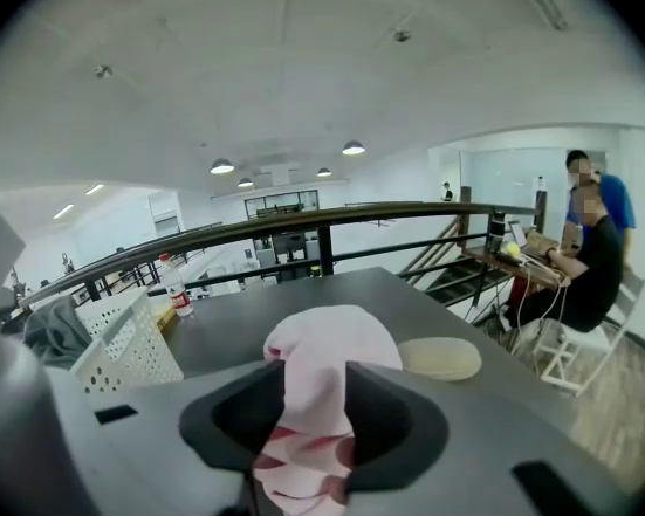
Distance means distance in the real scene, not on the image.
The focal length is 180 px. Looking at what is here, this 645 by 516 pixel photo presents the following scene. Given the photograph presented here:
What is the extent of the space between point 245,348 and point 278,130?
17.388 ft

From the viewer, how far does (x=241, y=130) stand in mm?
3664

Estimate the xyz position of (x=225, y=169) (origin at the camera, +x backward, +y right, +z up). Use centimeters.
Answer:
(-341.4, -210.3, 199.2)

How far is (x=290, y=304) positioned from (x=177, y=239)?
23.60 inches

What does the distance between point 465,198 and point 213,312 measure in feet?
12.859

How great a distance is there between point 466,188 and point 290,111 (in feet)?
13.194

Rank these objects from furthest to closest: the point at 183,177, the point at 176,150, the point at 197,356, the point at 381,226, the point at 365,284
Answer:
the point at 381,226
the point at 183,177
the point at 176,150
the point at 365,284
the point at 197,356

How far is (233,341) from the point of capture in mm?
399

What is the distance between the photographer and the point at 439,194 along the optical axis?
371.6cm

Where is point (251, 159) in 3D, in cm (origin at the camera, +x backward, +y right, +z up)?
(-528.3, -232.3, 329.5)

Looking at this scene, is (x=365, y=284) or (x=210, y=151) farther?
(x=210, y=151)

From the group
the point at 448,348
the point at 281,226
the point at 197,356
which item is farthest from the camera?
the point at 281,226

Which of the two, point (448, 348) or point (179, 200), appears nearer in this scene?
point (448, 348)

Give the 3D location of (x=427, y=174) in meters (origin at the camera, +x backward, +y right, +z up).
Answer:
(-3.762, 2.517, 2.028)

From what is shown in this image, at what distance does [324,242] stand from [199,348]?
64.1 centimetres

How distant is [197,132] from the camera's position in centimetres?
306.7

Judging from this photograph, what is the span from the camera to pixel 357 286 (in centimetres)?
63.9

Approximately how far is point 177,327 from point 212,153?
18.069 ft

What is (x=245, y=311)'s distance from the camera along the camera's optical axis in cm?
53.8

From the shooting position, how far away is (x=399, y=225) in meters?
2.619

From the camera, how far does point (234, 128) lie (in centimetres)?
347.4

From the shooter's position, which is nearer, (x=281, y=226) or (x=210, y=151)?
(x=281, y=226)

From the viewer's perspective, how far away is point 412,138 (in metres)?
3.519
